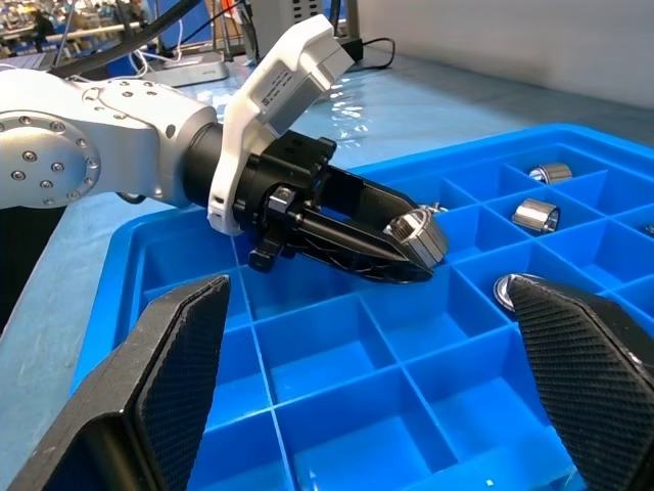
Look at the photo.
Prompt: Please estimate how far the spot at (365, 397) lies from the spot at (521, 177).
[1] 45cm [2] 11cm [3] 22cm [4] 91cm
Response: 3

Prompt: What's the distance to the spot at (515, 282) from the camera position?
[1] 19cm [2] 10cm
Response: 2

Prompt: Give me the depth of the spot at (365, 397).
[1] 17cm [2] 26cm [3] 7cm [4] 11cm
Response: 1

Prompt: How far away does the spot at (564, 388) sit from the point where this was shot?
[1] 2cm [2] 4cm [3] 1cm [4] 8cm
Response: 4

